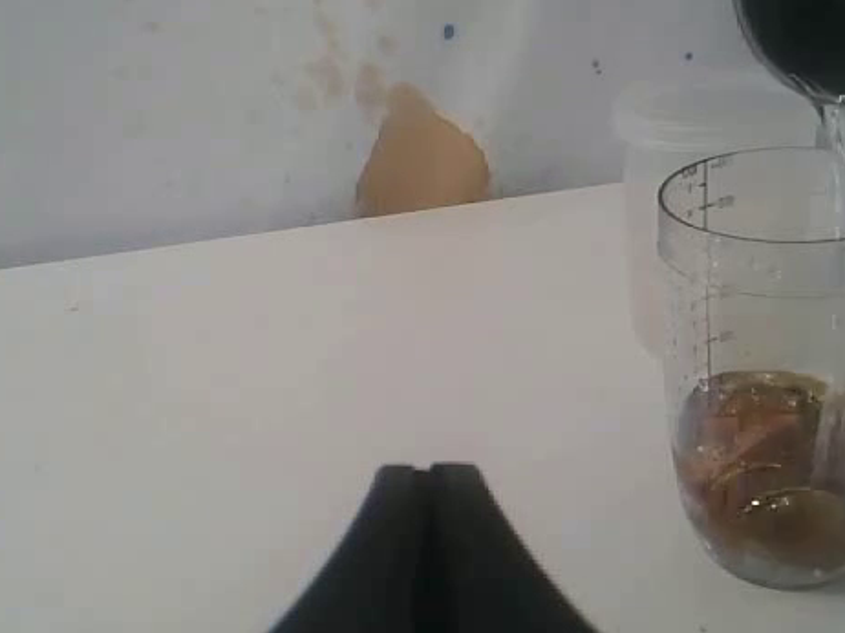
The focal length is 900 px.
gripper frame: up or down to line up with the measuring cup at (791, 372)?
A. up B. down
B
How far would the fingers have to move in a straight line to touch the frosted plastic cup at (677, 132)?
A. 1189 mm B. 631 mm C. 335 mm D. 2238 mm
C
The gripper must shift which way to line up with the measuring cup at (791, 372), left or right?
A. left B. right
B
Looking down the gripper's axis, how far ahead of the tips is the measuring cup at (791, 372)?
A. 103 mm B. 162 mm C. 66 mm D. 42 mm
B
